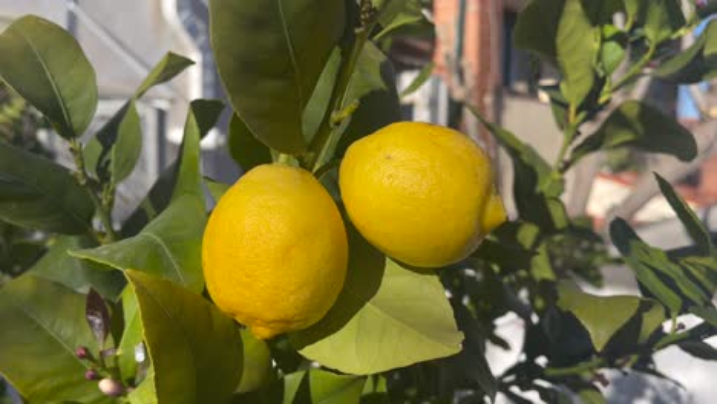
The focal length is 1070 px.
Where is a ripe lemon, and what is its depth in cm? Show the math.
Location: (275, 251)
Opposite edges: (270, 337), (279, 166)
Apparent size = √((279 − 270)² + (337 − 166)²) = 171 px
Actual size ≈ 7.1 cm
Distance from the camera = focal length × actual size / apparent size = 1070 × 7.1 / 171 = 44.4 cm
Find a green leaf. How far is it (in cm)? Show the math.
Location: (382, 317)
Opposite edges: (290, 337), (448, 303)
Apparent size = √((448 − 290)² + (337 − 303)²) = 162 px
Actual size ≈ 7.1 cm
Distance from the camera = focal length × actual size / apparent size = 1070 × 7.1 / 162 = 46.9 cm
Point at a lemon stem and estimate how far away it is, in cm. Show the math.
Location: (91, 192)
Opposite edges: (71, 140), (112, 241)
Apparent size = √((112 − 71)² + (241 − 140)²) = 109 px
Actual size ≈ 5.9 cm
Distance from the camera = focal length × actual size / apparent size = 1070 × 5.9 / 109 = 57.9 cm
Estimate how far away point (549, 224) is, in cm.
63.7
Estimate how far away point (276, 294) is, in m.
0.44
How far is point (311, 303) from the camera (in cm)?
44.3
